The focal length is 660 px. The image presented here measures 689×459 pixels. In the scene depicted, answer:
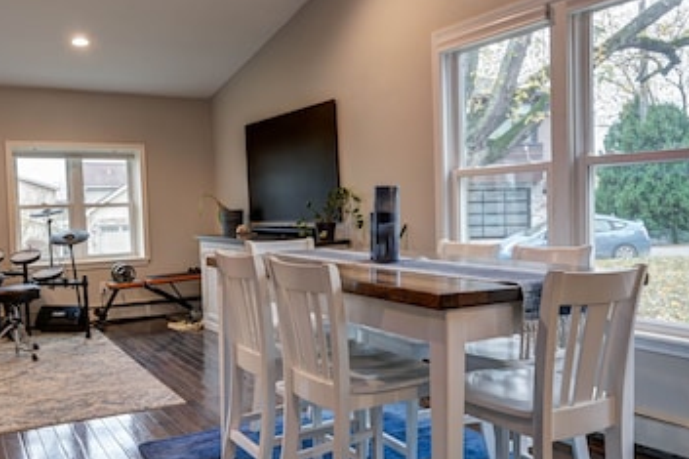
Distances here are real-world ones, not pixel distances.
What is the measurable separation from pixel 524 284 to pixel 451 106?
232 centimetres

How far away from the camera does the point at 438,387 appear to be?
181cm

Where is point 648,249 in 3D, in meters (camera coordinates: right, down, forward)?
(1.41, 0.09, 3.10)

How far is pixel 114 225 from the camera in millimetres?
7003

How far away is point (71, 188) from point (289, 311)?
5.30m

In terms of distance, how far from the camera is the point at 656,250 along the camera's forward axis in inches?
121

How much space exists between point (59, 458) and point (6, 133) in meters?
4.24

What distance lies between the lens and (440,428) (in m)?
1.81

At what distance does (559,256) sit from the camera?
103 inches

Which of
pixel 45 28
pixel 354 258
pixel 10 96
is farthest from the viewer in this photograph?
pixel 10 96

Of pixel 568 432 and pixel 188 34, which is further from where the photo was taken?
pixel 188 34

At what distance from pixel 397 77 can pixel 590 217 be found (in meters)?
1.69

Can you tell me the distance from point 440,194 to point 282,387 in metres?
2.07

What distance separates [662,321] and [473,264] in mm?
1133

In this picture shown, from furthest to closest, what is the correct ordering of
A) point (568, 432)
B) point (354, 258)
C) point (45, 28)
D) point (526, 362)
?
point (45, 28)
point (354, 258)
point (526, 362)
point (568, 432)

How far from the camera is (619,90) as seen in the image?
10.5 ft

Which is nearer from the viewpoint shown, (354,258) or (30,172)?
(354,258)

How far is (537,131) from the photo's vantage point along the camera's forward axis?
359 cm

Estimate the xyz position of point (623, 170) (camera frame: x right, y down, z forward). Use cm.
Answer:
(133, -28, 319)

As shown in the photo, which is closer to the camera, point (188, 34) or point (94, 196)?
point (188, 34)

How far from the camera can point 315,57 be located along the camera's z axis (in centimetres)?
528

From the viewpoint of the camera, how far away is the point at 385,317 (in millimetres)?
2056

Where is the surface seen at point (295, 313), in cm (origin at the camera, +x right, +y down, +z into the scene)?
(-16, 28, 218)
